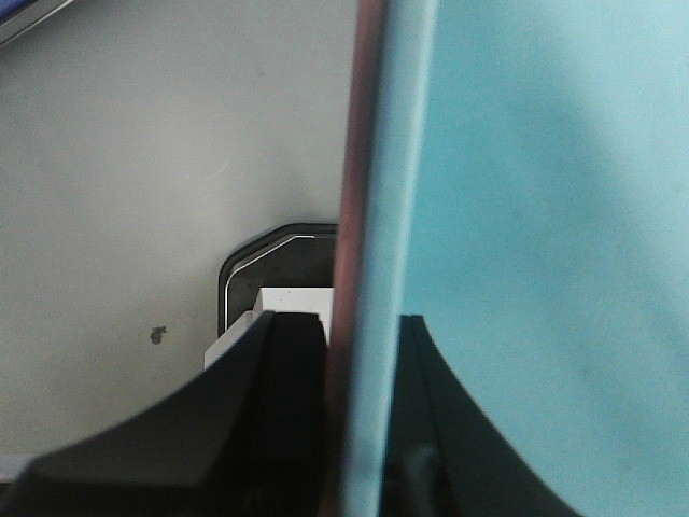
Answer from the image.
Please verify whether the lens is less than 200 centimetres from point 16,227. Yep
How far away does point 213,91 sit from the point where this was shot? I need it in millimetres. 970
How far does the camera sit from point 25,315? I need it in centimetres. 101.0
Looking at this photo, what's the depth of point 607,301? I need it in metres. 0.185
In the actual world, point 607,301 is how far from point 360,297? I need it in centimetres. 13.0
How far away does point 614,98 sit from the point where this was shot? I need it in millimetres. 174
